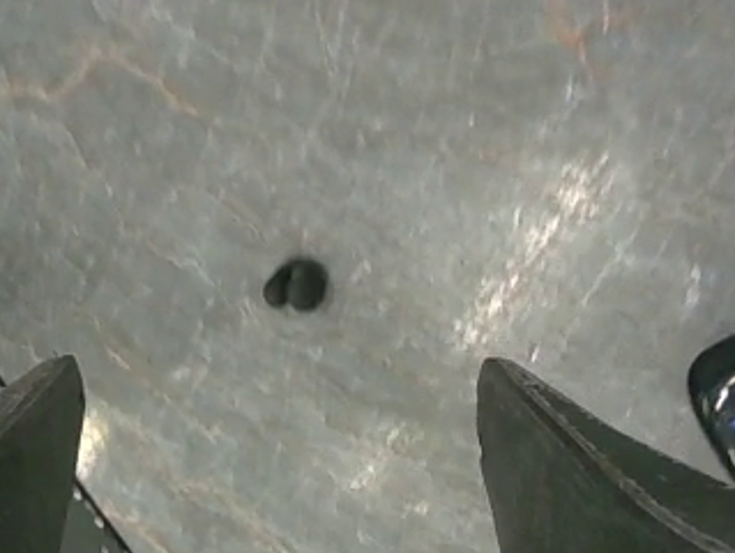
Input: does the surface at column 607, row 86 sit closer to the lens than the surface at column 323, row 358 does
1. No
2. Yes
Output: 2
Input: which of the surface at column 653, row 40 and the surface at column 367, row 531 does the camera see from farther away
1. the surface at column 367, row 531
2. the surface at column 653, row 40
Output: 1
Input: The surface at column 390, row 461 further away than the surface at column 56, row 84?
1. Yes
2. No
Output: 2
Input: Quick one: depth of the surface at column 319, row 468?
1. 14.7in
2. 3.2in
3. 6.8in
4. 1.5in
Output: 1
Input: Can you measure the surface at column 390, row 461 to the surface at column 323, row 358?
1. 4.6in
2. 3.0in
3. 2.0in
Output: 3
